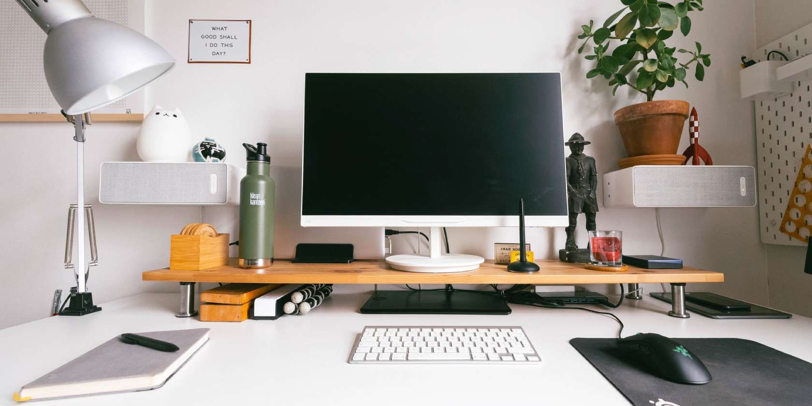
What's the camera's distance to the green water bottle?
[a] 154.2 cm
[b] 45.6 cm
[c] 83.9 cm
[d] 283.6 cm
c
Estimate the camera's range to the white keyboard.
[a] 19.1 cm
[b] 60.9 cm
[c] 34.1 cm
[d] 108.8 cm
b
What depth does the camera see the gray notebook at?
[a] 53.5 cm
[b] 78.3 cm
a
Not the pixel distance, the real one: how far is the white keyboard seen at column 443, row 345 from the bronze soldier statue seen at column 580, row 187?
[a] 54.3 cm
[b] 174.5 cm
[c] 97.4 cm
a
